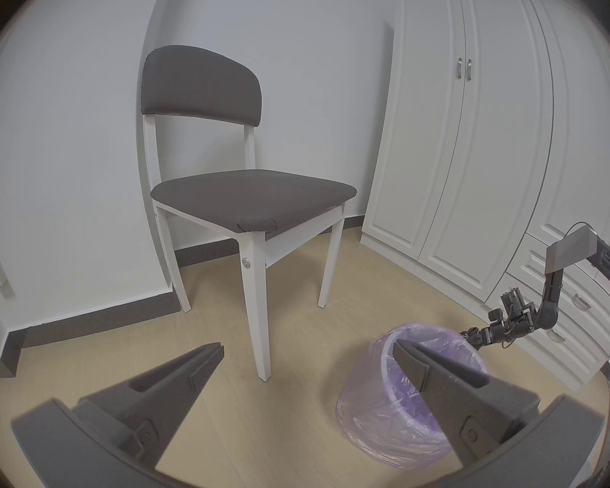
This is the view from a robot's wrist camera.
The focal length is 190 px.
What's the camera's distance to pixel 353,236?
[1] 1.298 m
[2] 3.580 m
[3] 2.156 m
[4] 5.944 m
[1] 1.298 m
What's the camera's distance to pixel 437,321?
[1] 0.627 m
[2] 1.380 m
[1] 0.627 m
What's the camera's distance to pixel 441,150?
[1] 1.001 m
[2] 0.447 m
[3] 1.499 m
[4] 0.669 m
[4] 0.669 m
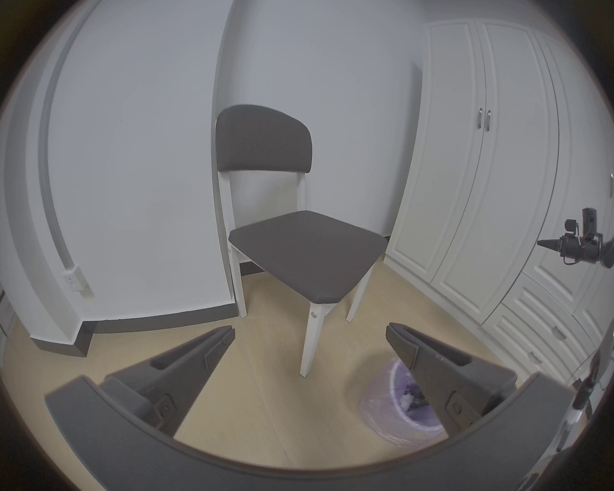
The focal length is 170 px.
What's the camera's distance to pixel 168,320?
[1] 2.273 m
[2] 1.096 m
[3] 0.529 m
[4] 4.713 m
[3] 0.529 m
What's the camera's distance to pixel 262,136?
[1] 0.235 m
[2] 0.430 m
[2] 0.430 m
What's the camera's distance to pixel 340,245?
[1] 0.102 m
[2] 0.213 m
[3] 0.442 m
[3] 0.442 m
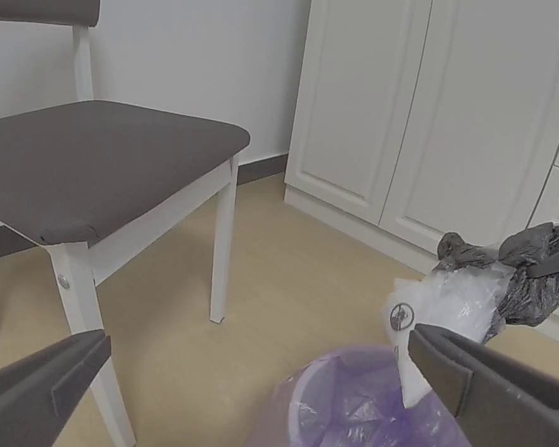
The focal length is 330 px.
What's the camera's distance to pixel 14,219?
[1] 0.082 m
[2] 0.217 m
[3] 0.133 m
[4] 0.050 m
[2] 0.217 m
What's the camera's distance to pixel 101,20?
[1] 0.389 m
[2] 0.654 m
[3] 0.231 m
[2] 0.654 m
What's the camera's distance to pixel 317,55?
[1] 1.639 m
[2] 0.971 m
[2] 0.971 m
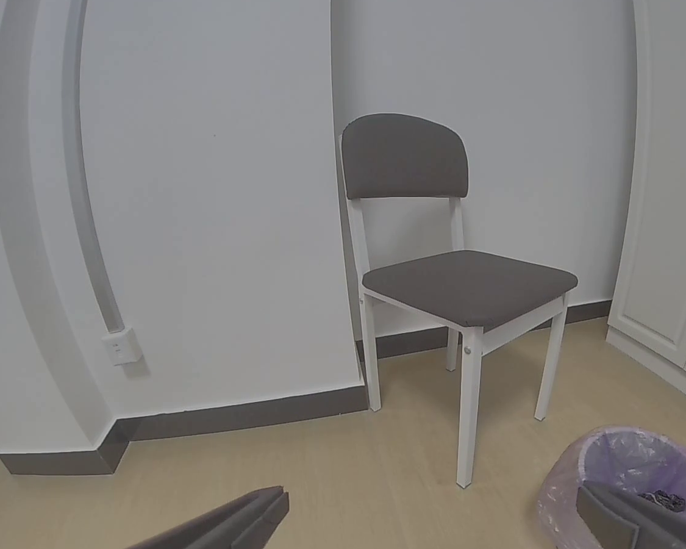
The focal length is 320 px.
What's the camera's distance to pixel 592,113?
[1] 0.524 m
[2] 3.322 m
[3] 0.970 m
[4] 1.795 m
[3] 0.970 m
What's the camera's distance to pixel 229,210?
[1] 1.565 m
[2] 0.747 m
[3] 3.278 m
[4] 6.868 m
[2] 0.747 m
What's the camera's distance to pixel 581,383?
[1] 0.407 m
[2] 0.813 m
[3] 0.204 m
[2] 0.813 m
